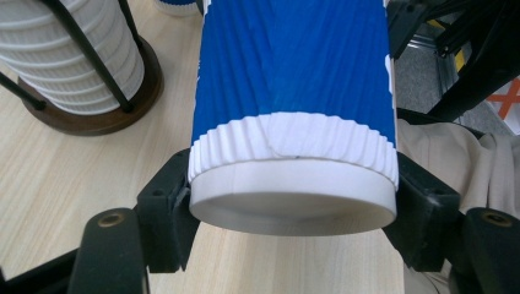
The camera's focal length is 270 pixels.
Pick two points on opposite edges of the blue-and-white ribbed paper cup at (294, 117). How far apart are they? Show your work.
Actual size ≈ 5.3 cm
Endpoints: (194, 117), (394, 117)
Size in the image = 394 − 194 = 200 px
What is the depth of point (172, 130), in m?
0.225
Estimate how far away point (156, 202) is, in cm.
6.6
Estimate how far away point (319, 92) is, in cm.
6.1
